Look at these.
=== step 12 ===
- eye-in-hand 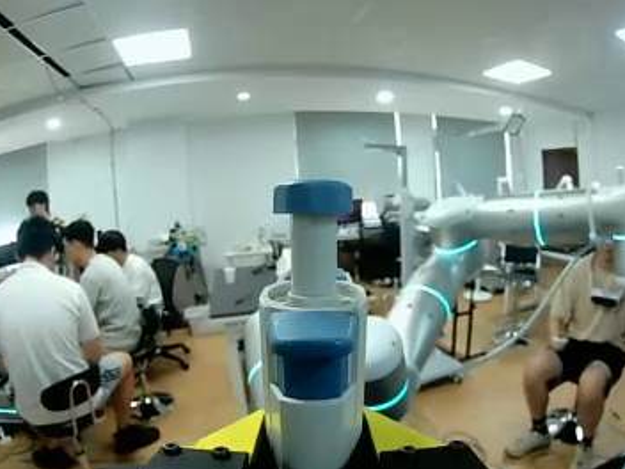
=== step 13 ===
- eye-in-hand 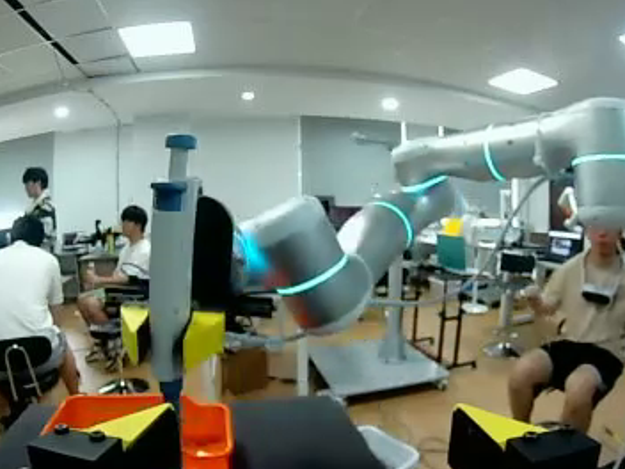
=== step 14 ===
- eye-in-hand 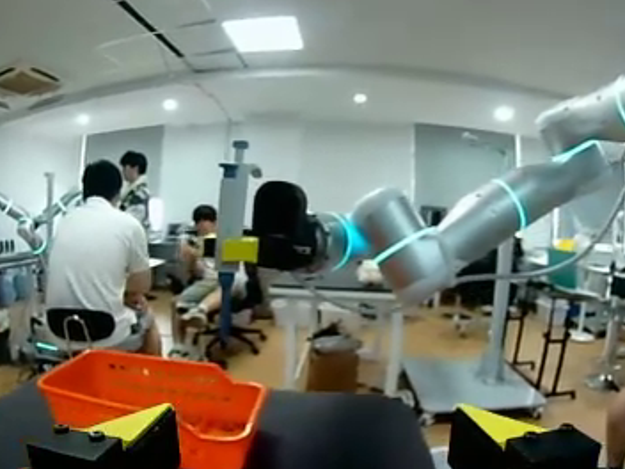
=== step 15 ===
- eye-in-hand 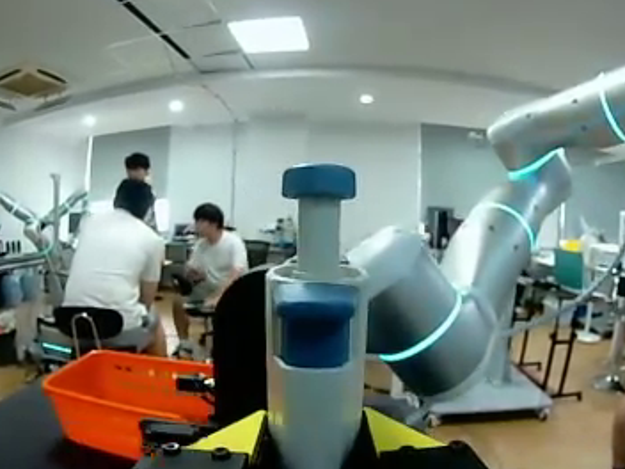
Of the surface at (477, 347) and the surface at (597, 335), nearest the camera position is the surface at (477, 347).
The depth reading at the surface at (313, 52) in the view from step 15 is 11 ft.
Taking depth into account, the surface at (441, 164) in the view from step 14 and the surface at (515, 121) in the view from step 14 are 4 ft apart.
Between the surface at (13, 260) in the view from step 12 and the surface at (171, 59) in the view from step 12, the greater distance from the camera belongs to the surface at (13, 260) in the view from step 12.
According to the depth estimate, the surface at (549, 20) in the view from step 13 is 7 ft from the camera.
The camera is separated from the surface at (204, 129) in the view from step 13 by 17 ft.
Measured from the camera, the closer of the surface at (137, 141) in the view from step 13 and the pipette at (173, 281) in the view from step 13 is the pipette at (173, 281) in the view from step 13.
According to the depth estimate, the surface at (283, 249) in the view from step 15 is 13 ft from the camera.
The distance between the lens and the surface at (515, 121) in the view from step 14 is 15 ft.
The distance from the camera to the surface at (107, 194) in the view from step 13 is 16 ft.
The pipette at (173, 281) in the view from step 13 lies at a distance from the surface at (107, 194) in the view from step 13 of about 18 ft.
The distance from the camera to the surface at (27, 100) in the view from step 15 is 11 ft.
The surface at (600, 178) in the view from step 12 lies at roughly 16 ft from the camera.
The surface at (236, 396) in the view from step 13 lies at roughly 7 ft from the camera.
